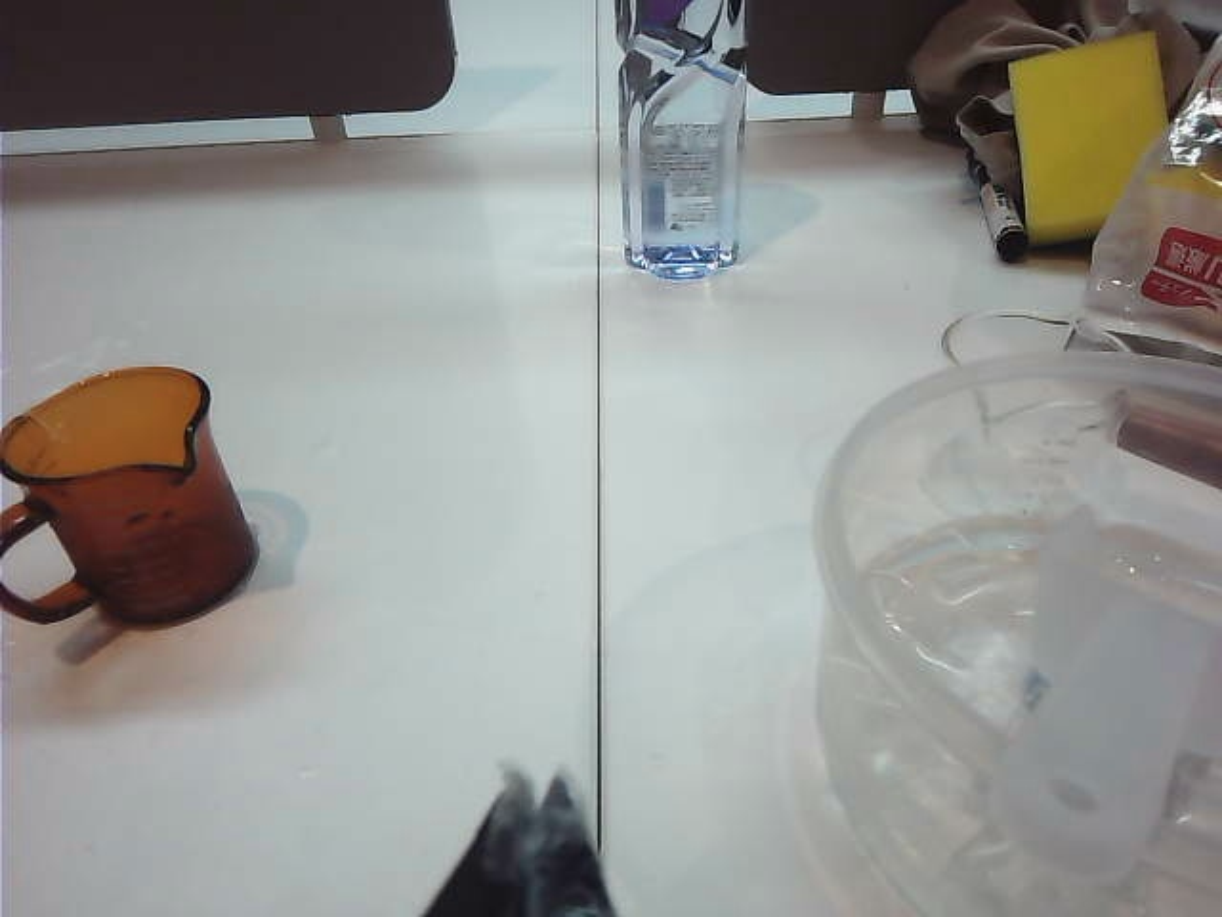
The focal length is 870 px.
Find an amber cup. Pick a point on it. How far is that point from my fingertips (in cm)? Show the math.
Where the fingertips would meet: pixel (540, 793), depth ≈ 9.6 cm
Amber cup: pixel (117, 499), depth ≈ 24.3 cm
Forward = object depth − fingertip depth = 24.3 − 9.6 = 14.7 cm
Right of the fingertips ≈ -13.1 cm
Down from the fingertips ≈ -2.5 cm
Straight-line distance = √(forward² + right² + down²) = √(14.7² + (-13.1)² + (-2.5)²) = 19.8 cm
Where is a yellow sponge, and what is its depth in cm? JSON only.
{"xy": [1083, 106], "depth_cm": 44.2}
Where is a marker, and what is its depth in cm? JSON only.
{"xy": [995, 214], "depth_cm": 47.1}
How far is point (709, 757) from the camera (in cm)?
22.9
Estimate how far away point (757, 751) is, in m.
0.230
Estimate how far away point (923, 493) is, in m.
0.309
